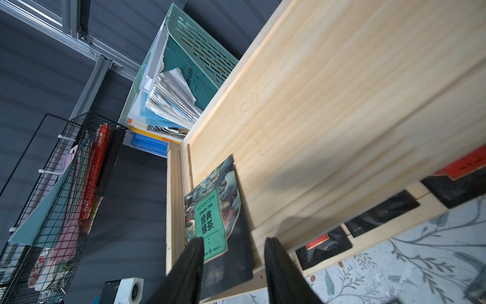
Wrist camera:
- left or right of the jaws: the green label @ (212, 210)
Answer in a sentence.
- Relative to my fingers, the green label @ (212, 210) is on my left.
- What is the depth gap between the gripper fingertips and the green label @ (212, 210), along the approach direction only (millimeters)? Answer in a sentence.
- In the gripper's forward direction, the gap from the tips to the green label @ (212, 210) measures 48 millimeters.
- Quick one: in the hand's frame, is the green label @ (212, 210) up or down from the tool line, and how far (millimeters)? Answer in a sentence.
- For the arm to point straight at the green label @ (212, 210), its up/down shift in the gripper frame is 23 millimeters down.
